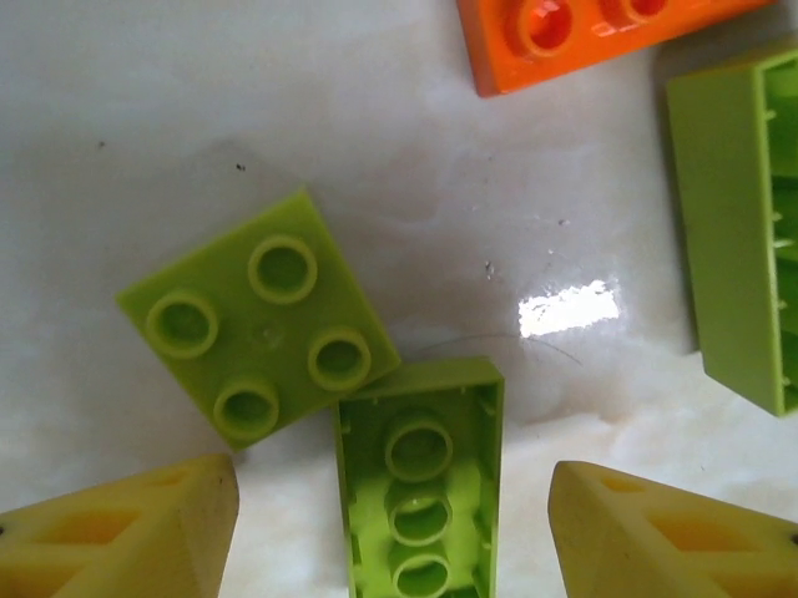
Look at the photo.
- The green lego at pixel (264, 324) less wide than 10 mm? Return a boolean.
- False
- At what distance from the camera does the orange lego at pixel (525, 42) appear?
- Roughly 72 mm.
